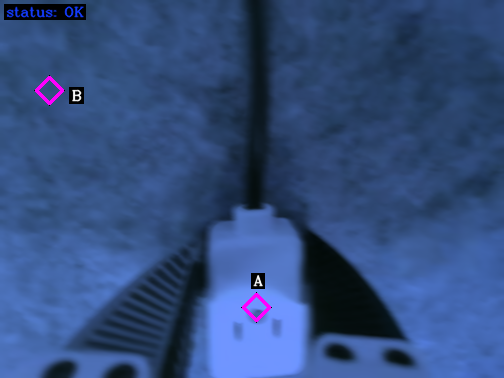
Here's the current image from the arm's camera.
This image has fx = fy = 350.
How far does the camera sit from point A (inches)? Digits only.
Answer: 4.1
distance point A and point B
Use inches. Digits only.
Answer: 3.2
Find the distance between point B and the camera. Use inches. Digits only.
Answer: 3.4
